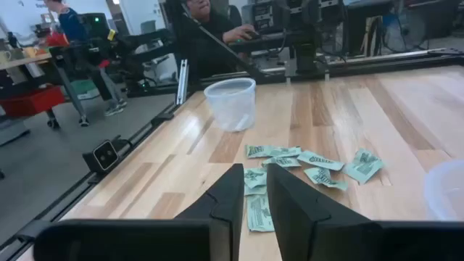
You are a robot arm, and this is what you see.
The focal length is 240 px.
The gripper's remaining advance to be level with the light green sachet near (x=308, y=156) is 0.225 m.
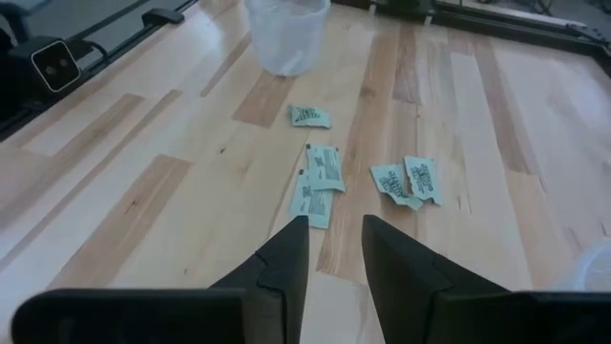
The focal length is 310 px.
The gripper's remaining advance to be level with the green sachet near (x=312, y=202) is 0.160 m.
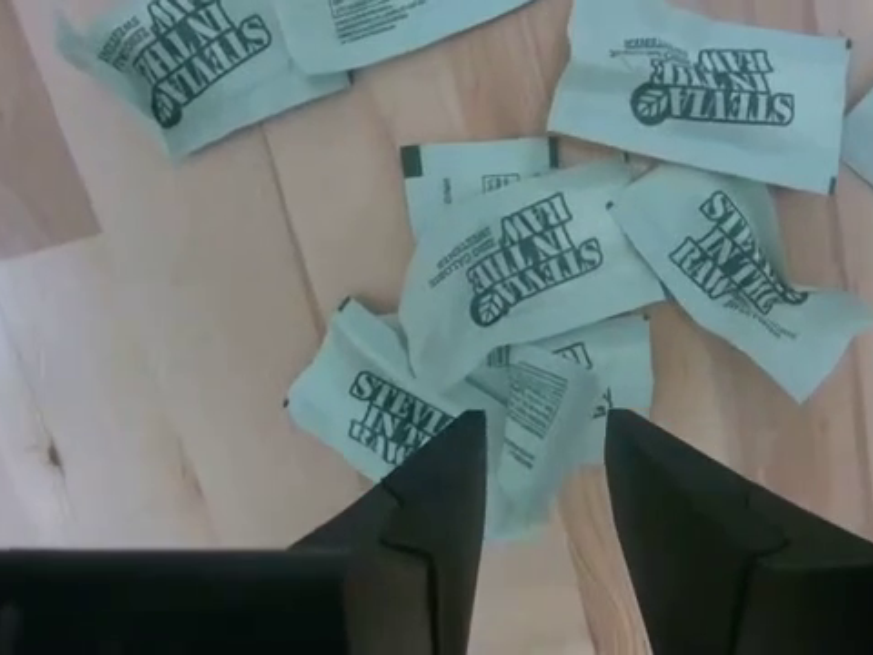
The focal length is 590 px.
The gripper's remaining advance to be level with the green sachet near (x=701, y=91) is 0.037 m.
